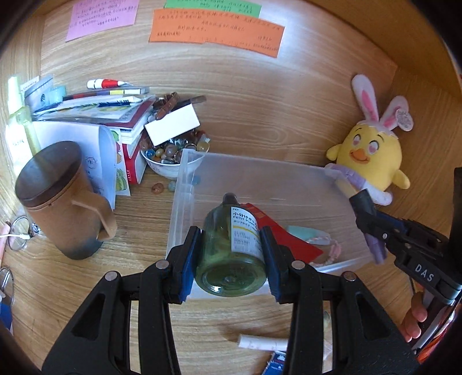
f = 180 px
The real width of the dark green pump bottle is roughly thirty-three millimetres.
